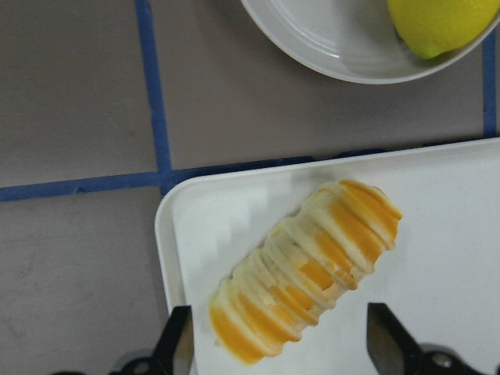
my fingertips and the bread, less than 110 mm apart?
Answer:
Yes.
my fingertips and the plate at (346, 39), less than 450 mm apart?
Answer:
Yes.
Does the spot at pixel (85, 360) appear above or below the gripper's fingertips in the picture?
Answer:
Below.
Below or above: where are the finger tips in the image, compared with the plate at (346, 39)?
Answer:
Below.
